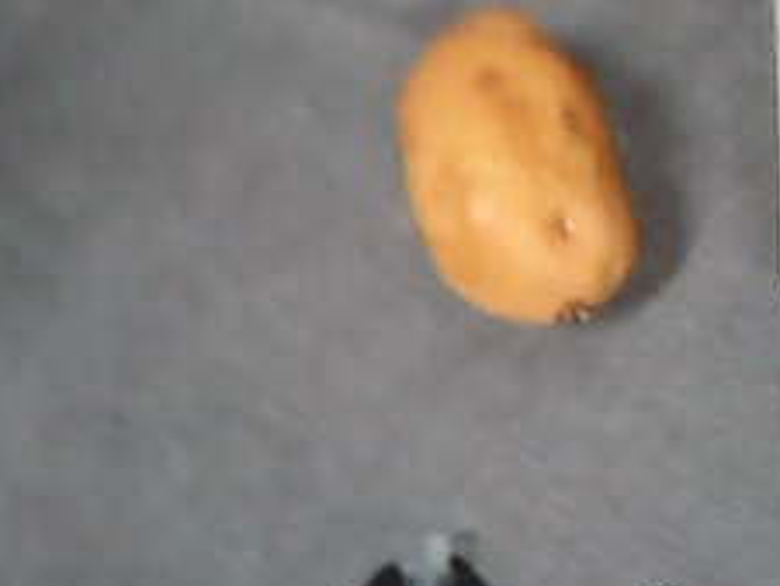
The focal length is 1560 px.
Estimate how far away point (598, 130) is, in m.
0.434
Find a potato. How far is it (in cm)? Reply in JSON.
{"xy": [514, 178], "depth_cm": 41.9}
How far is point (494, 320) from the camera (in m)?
0.460
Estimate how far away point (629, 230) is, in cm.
42.8
